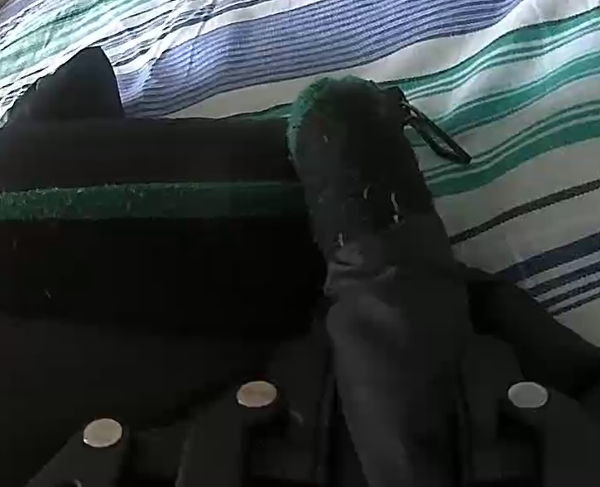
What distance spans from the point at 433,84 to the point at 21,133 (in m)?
0.132

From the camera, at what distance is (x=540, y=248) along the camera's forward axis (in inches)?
4.18

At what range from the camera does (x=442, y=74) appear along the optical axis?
149mm

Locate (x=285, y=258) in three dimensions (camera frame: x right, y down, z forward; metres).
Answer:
(-0.003, 0.003, 0.115)

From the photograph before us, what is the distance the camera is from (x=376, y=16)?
0.177 metres

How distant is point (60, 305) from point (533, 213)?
0.120 meters

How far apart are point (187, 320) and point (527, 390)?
78 mm

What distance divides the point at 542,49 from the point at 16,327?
0.562 ft

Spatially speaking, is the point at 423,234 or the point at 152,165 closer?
the point at 423,234

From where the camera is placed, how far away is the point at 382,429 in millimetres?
75

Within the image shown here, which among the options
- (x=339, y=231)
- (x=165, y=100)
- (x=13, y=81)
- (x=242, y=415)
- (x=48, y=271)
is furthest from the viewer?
(x=13, y=81)

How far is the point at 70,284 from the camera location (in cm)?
12.0

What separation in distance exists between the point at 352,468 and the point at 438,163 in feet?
0.285

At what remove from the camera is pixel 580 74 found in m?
0.120

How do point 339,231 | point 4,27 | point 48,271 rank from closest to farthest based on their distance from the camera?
point 339,231
point 48,271
point 4,27

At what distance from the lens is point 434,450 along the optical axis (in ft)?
0.234

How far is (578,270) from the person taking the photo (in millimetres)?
99

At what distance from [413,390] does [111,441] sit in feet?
0.162

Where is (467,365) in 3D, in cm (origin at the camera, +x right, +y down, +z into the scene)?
(2.8, 2.1, 8.2)

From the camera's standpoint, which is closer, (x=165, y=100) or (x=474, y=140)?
(x=474, y=140)

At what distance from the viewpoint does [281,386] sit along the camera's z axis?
0.282ft

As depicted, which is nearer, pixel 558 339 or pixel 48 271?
pixel 558 339

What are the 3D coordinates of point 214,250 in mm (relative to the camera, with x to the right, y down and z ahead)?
(-20, 2, 116)
